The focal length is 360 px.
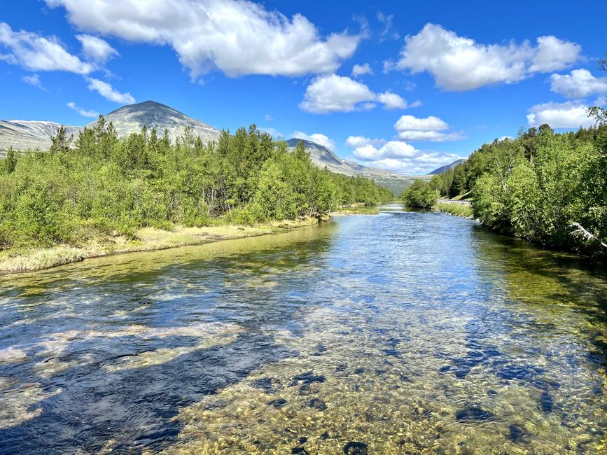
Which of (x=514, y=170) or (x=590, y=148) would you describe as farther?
(x=514, y=170)

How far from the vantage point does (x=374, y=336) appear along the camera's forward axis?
57.8ft

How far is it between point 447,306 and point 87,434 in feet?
63.4

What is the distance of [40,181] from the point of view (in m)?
46.0

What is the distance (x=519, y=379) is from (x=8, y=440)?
647 inches

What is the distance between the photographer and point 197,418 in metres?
11.1

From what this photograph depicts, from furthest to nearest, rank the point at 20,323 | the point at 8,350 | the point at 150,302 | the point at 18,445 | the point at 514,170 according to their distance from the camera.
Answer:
the point at 514,170 > the point at 150,302 > the point at 20,323 > the point at 8,350 > the point at 18,445

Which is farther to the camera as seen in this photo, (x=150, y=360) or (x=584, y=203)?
(x=584, y=203)

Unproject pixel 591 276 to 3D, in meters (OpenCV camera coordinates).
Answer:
(23.39, 4.00, 29.36)

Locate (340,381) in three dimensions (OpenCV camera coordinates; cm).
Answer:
(136, 562, 1325)

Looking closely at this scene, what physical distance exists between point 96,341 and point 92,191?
149 feet

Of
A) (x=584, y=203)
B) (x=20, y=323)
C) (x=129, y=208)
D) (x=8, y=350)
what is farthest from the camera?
(x=129, y=208)

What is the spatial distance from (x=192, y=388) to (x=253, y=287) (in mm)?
15065

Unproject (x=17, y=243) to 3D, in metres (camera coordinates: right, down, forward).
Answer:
(-28.57, 1.65, 36.22)

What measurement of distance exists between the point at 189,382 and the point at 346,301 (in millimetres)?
12682

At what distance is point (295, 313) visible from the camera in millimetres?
21625

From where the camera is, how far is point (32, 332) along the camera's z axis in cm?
1825

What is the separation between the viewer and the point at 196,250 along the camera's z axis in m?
47.4

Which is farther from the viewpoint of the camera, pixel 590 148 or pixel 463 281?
pixel 590 148

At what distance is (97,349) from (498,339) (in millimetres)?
18513

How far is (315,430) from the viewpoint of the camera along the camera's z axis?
1040cm

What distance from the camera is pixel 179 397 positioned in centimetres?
1228

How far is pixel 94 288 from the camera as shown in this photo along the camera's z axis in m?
27.0
